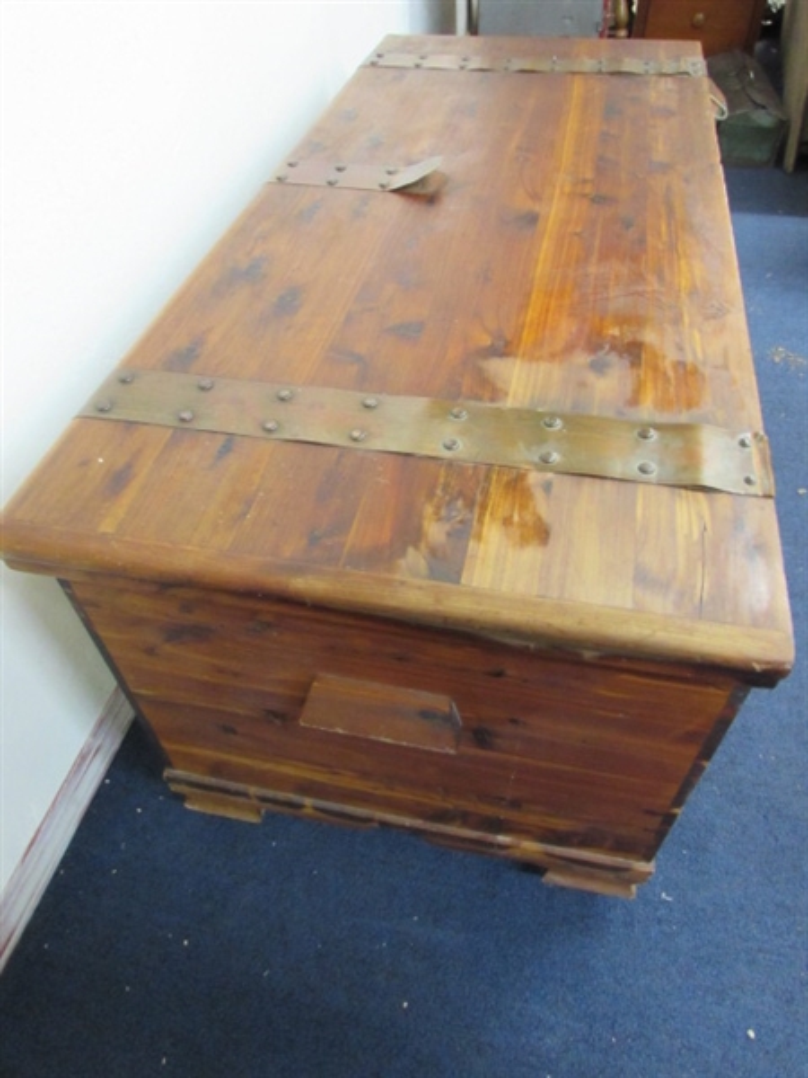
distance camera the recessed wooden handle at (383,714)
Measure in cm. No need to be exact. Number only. 69
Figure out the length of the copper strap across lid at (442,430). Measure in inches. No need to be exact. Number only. 19
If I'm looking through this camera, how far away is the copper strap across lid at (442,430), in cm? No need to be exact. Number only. 68
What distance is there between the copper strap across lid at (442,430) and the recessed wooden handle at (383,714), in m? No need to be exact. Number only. 0.21
